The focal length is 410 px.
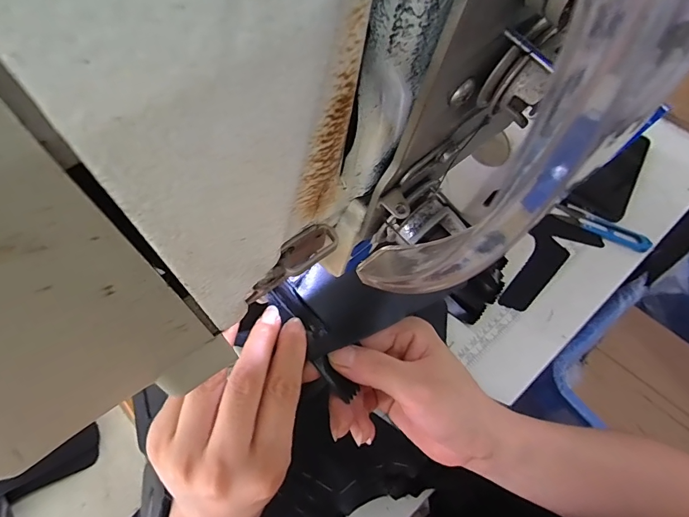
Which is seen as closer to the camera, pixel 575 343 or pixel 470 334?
pixel 470 334

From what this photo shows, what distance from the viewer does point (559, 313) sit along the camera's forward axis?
0.453 m

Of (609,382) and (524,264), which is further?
(609,382)

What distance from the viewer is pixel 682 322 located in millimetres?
783

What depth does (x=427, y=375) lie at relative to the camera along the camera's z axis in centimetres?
23.8

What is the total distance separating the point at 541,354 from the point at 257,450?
0.340 m

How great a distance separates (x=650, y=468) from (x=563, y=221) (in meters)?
0.296

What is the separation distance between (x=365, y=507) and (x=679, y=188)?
55.5 centimetres

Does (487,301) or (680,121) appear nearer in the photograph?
(487,301)

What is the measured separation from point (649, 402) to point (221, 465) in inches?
32.91

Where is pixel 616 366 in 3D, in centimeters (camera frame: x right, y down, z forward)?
(51.3, 20.4, 76.5)

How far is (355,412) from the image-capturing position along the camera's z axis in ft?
0.791

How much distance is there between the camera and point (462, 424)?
0.235m

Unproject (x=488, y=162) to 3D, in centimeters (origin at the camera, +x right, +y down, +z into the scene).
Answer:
(13.8, -9.2, 38.8)

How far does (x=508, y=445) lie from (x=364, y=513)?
17.7 cm

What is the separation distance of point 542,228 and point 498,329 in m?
0.153

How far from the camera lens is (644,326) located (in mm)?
776

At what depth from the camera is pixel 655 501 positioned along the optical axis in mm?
288

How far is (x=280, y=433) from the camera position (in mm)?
206

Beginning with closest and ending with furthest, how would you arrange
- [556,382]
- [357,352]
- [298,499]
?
[357,352] < [298,499] < [556,382]

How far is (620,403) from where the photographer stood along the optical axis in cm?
73.9

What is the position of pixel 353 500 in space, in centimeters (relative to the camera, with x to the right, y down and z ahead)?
(0.8, 20.9, 35.0)

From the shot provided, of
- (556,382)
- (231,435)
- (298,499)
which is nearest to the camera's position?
(231,435)
